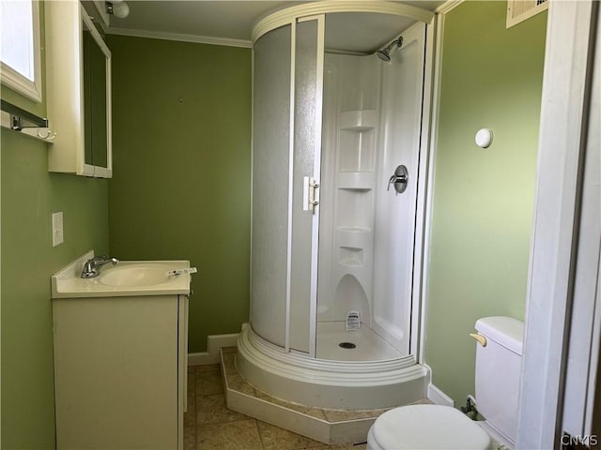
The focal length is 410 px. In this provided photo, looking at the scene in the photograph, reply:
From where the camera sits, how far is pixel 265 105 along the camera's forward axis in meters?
2.49

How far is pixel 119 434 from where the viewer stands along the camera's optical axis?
1.75 meters

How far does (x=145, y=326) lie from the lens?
68.1 inches

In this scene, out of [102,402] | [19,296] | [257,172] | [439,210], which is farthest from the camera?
[257,172]

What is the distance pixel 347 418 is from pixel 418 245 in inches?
40.3

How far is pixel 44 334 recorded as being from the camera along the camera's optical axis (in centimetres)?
157

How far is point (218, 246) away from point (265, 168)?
2.42ft

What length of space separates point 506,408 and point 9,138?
196 centimetres

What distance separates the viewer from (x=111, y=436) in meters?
1.74

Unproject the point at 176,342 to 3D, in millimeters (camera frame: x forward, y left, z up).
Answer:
(1765, 538, -509)

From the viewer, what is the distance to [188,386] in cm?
265

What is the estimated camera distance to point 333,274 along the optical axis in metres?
3.16

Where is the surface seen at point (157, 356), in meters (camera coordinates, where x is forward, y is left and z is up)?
(1.75, 0.61, -0.57)

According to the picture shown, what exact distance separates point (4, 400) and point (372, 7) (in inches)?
91.9

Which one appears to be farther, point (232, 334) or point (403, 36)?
point (232, 334)

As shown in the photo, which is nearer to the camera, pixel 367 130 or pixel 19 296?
pixel 19 296

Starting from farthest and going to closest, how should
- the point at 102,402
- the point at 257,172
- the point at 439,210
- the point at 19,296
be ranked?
the point at 257,172, the point at 439,210, the point at 102,402, the point at 19,296

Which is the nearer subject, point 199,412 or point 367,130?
point 199,412

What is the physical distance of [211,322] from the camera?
296 centimetres

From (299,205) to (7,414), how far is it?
1567mm

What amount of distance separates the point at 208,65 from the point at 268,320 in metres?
1.76

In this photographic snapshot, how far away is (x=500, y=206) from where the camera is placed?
1.82 metres

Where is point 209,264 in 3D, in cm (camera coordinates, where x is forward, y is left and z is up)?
(292, 65, -29)
